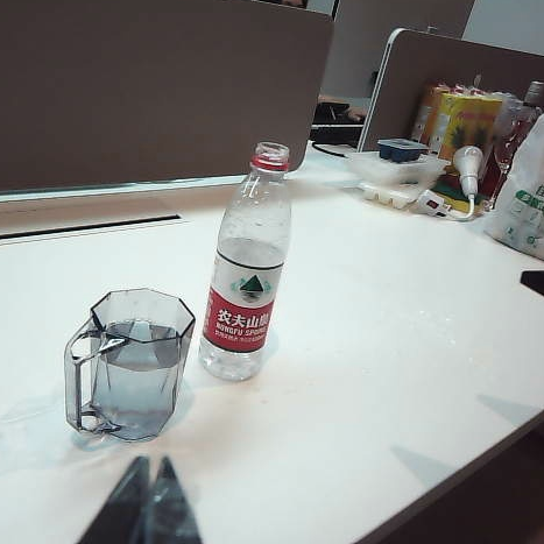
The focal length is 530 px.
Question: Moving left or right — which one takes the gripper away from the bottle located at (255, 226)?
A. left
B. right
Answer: A.

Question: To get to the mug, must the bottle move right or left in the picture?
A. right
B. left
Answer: B.

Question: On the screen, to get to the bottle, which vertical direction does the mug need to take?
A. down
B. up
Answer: B.

